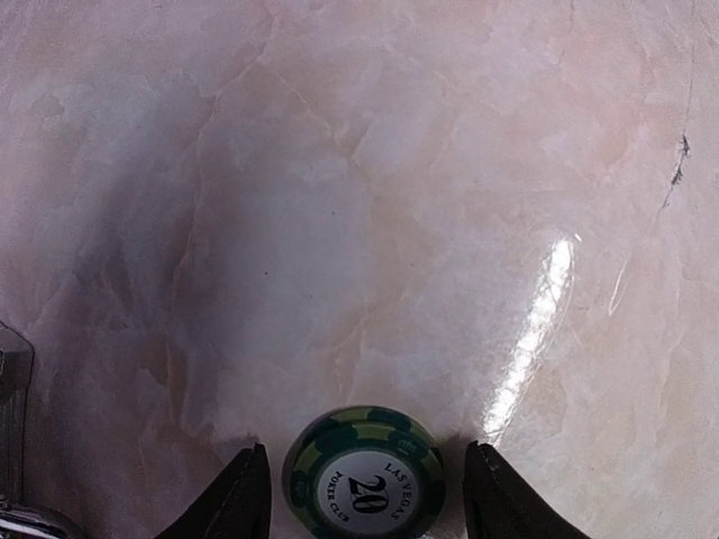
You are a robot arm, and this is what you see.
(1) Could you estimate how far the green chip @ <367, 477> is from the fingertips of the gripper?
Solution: Approximately 0.006 m.
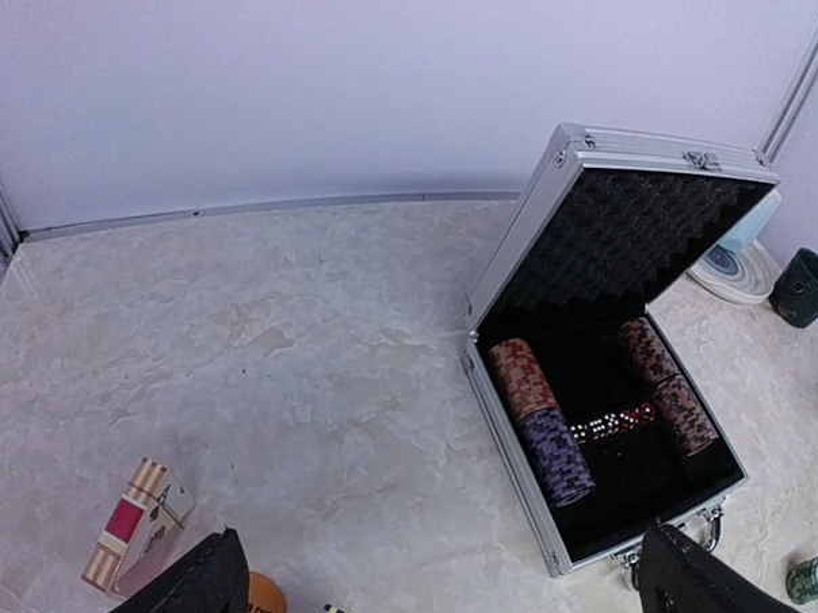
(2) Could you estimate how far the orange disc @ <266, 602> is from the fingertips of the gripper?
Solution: Approximately 0.245 m.
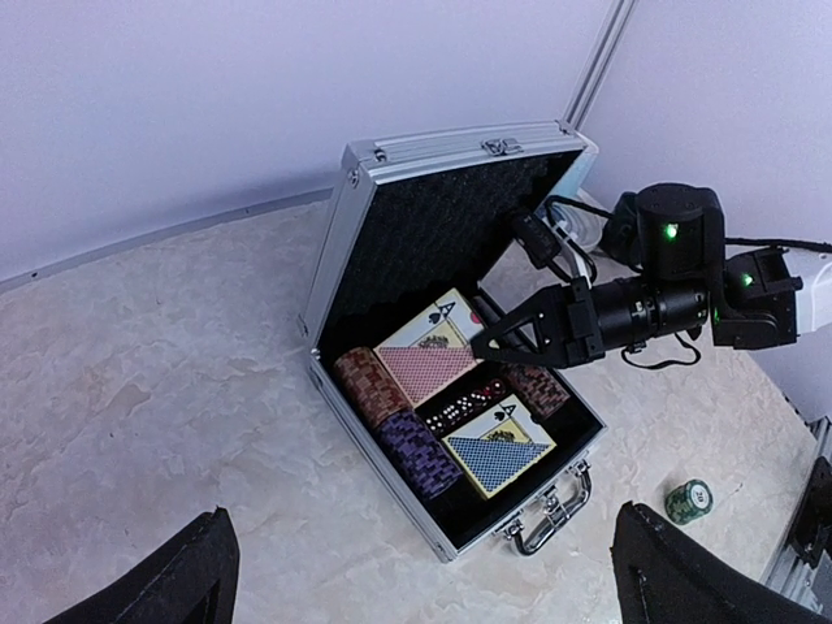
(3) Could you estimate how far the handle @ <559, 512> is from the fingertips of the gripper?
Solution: Approximately 0.319 m.
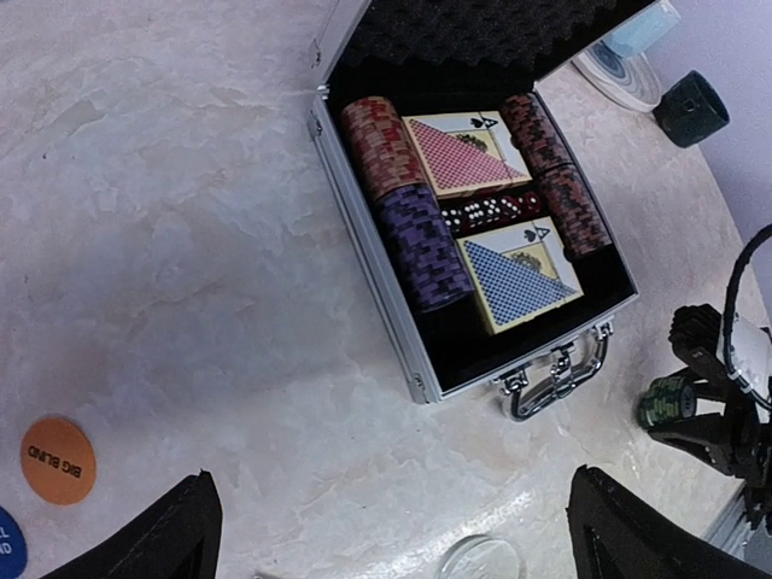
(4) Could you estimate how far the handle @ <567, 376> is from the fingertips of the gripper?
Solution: Approximately 0.220 m.
